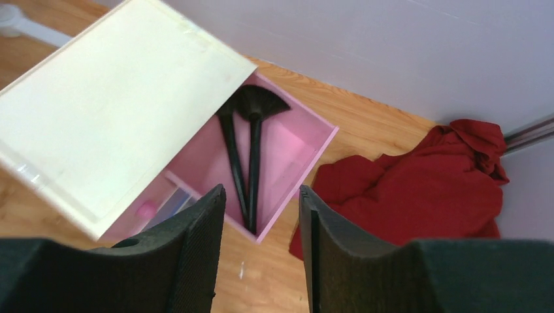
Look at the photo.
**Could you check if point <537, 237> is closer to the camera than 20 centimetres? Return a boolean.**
false

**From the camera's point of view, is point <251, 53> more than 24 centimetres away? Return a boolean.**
true

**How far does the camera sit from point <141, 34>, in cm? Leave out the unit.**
30.7

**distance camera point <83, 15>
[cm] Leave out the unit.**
58.0

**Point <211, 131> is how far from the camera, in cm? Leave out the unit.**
35.4

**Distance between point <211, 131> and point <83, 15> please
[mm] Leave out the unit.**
470

